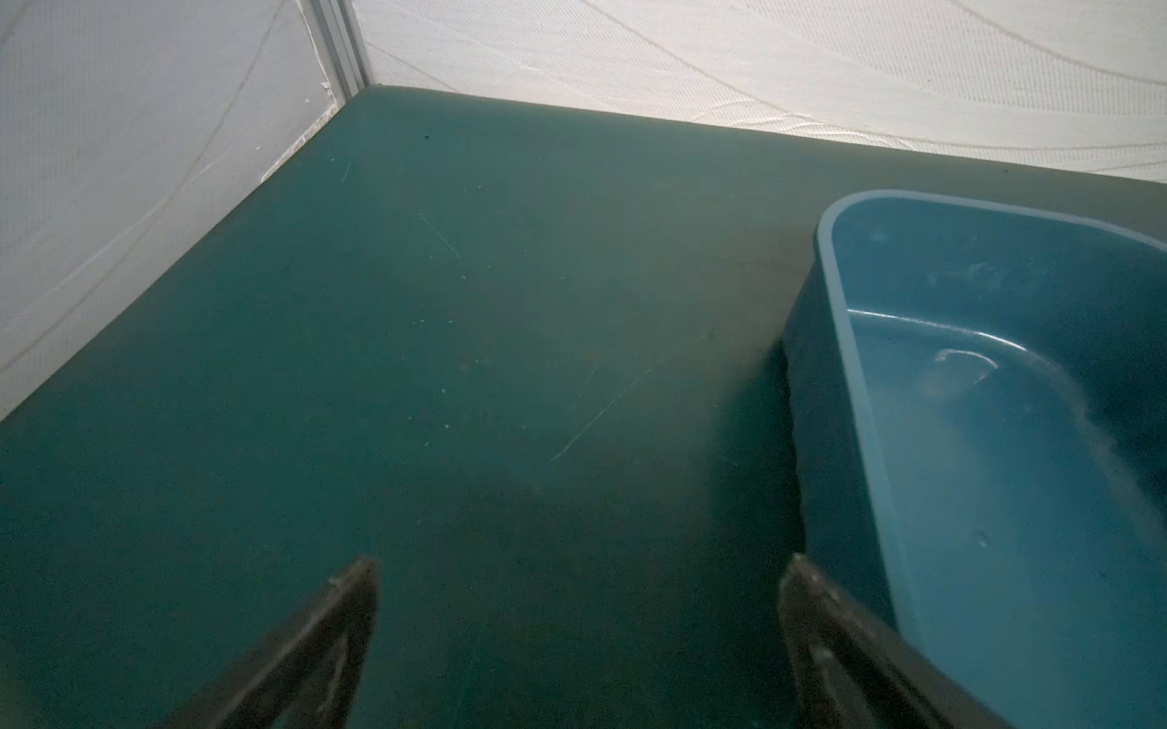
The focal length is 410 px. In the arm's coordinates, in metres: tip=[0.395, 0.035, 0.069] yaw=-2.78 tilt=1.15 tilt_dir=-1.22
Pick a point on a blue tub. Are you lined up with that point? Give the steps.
Blue tub: at (986, 405)
Where the gripper would land if lowered vertically: (568, 627)
Error right in the image ≈ 0.198 m
Error up in the image ≈ 0.082 m
Image right, in the arm's axes = (cos(yaw), sin(yaw)) = (cos(-2.78), sin(-2.78)) = (-0.935, -0.354)
Image up, in the arm's axes = (-sin(yaw), cos(yaw)) = (0.354, -0.935)
Move = error right × image right + error up × image up = 0.198 × (-0.935, -0.354) + 0.082 × (0.354, -0.935) = (-0.156, -0.147) m
New position = tip + move = (0.395, 0.035) + (-0.156, -0.147) = (0.239, -0.112) m
Distance to move = √((-0.156)² + (-0.147)²) = 0.214 m
Lined up (within 0.02 m)? 0.214 ≥ 0.02, so no
